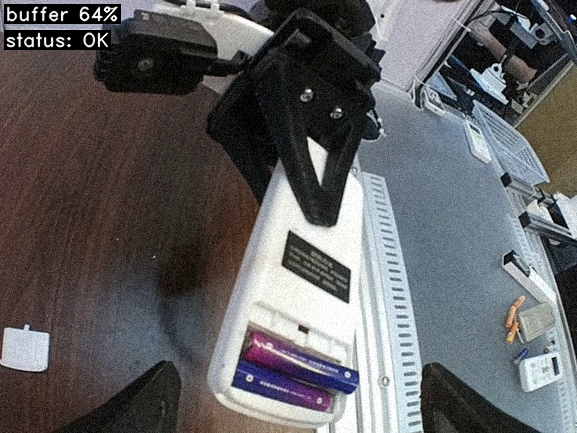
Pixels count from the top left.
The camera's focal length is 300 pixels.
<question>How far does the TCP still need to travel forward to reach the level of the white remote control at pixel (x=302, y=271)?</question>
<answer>About 1.2 inches</answer>
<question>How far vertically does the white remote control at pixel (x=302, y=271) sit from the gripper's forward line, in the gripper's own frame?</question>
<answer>Up by 1.0 inches</answer>
